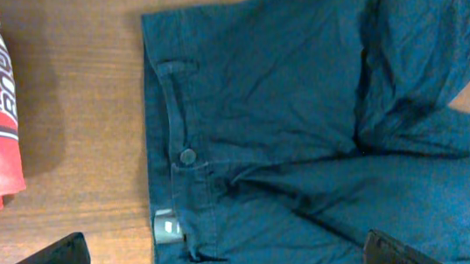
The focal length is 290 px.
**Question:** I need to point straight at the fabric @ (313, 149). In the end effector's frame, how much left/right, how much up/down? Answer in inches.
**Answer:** To center the fabric @ (313, 149) on the tool axis, the gripper moves 3.8 in to the right and 2.9 in down.

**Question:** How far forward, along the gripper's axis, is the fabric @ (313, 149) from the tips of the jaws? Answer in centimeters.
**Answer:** The along-axis distance from the fingertips to the fabric @ (313, 149) works out to 21.6 cm.

